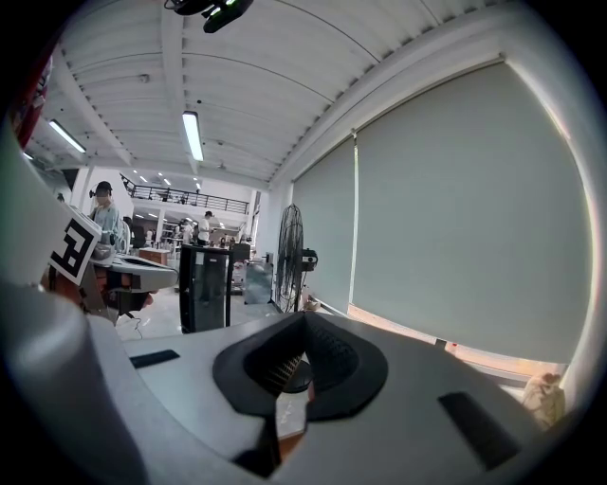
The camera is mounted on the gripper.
**Looking at this photo, what's the depth of the spot at (389, 151)? Answer in cm.**
104.6

**Looking at this photo, is the spot at (408, 149) or the spot at (220, 303) farther from where the picture was taken?**
spot at (220, 303)

**What depth would a depth sensor at the camera report for the spot at (196, 323)? Answer in cm.**
105.0

**What depth does the camera see the spot at (246, 192) at? Answer in cm.**
472.0

**Tell me how far into the scene the spot at (191, 260) sits, measured from the camera. Answer in cm.**
105.7

**At what distance from the camera does the spot at (283, 155) appear? Answer in cm.**
255.6

